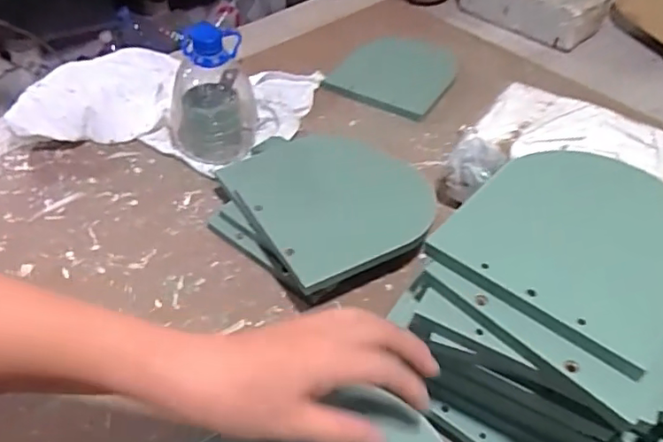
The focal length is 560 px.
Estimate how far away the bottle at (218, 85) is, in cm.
61.8
